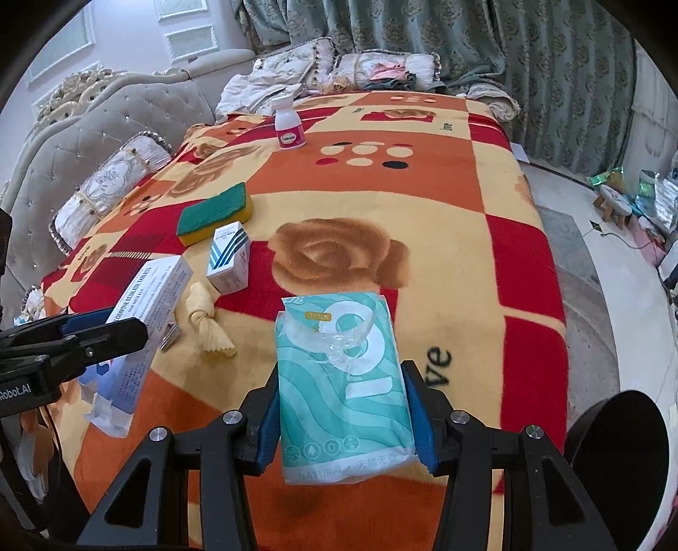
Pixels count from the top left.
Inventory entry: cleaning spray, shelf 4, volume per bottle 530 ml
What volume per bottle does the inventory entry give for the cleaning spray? The entry gives 530 ml per bottle.
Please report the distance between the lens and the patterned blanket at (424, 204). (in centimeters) 25.8
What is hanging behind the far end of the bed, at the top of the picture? It is a patterned grey-green curtain.
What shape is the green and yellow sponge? It is a rectangular block.
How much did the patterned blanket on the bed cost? Can't tell from the photo.
